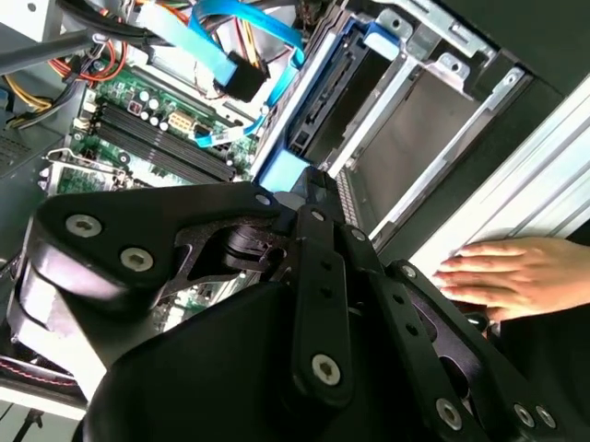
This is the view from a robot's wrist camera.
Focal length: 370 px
camera range to the bracket at pixel (281, 172)	20.5 cm
the surface at (411, 32)/the surface at (34, 46) closer to camera	The surface at (411, 32)
estimated 3D distance, the surface at (43, 271) to the bracket at pixel (281, 172)	14.8 cm
